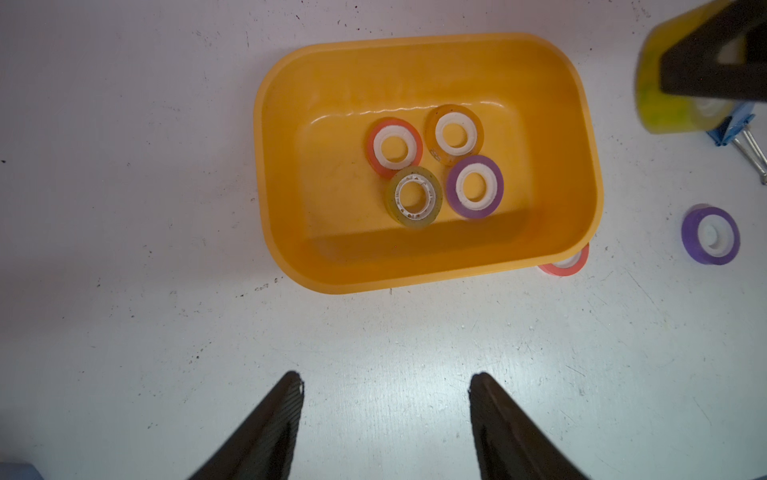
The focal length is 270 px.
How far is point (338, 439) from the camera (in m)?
0.227
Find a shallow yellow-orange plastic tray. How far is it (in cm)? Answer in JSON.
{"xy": [336, 242], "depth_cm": 24.3}
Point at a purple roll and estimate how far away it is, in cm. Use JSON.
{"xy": [475, 164], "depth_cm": 24.6}
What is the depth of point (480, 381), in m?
0.087
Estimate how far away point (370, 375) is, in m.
0.234
